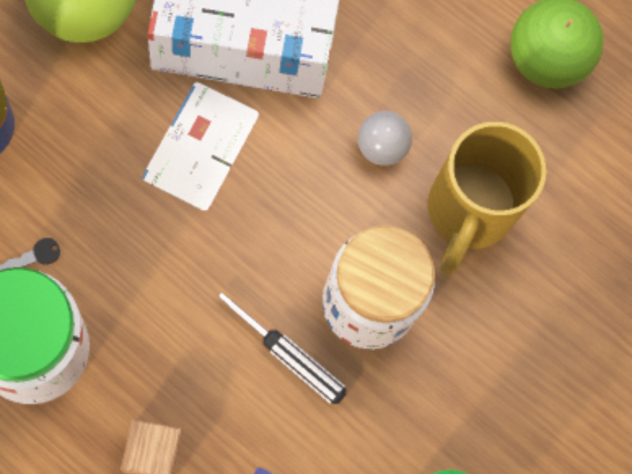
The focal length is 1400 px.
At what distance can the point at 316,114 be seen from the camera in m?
1.041

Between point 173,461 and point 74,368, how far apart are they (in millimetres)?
91

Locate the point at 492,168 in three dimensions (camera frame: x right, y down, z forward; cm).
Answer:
(12.9, -5.0, 103.2)

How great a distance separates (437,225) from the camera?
1018 mm

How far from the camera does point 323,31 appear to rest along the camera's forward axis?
982mm

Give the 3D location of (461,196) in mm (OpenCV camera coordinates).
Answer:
(97, -27, 936)

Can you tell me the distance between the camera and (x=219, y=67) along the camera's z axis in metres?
1.015

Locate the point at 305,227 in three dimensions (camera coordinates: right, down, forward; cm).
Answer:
(-0.8, -0.7, 101.9)

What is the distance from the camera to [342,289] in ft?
2.972

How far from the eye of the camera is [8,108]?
3.253 ft

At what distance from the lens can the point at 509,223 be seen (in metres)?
0.968

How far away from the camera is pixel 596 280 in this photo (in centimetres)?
102.6

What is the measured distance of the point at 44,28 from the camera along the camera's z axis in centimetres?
100.5
